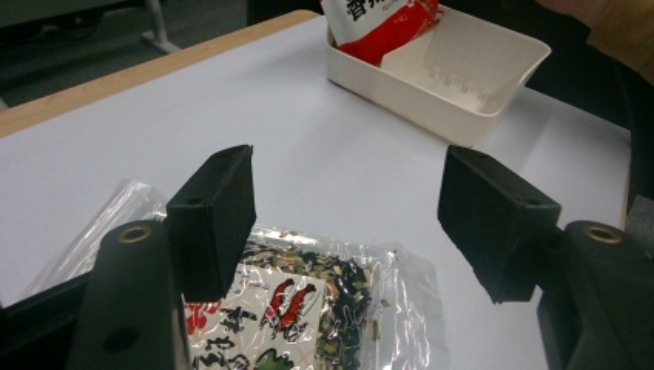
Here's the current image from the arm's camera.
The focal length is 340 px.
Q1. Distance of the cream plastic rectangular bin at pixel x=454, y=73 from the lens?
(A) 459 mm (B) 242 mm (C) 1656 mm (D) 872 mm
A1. A

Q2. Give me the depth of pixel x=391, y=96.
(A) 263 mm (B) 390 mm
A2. B

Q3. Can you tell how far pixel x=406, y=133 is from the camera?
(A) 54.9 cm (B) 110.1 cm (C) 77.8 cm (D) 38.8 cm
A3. D

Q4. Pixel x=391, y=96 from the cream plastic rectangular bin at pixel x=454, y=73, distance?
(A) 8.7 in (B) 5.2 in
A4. B

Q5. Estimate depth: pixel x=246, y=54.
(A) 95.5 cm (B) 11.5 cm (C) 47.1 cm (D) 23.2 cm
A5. C

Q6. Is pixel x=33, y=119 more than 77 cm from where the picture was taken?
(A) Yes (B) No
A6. B

